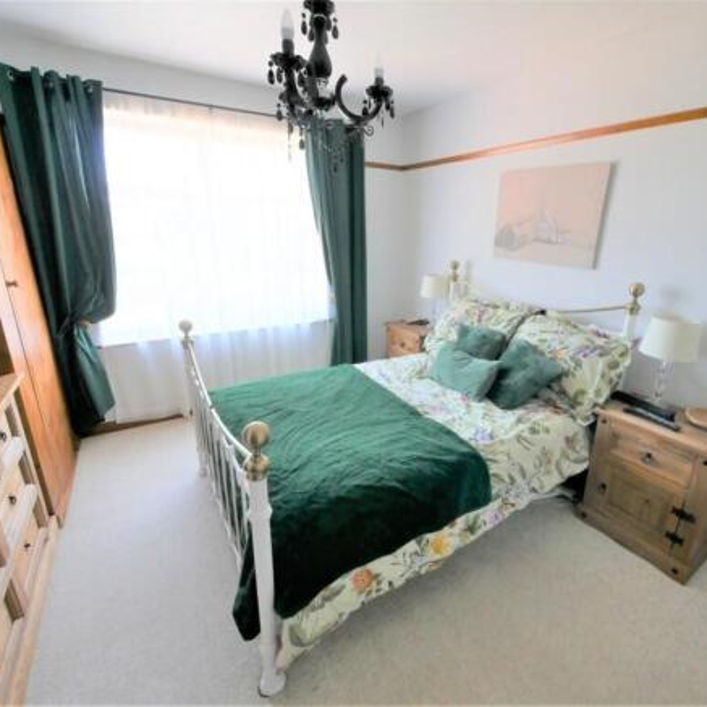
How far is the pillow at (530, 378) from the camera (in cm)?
210.5
